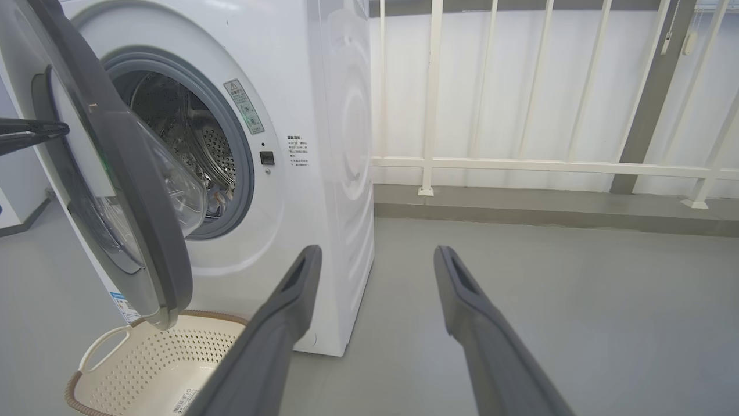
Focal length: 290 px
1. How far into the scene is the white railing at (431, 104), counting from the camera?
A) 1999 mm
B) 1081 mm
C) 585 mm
B)
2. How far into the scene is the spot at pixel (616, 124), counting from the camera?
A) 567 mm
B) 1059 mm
B)
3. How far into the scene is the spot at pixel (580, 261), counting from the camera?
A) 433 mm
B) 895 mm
B)
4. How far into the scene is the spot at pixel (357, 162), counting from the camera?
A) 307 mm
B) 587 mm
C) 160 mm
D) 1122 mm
B)
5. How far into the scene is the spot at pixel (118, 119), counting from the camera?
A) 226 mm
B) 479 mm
A)
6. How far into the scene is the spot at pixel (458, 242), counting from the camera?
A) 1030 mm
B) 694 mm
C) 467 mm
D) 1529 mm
A)
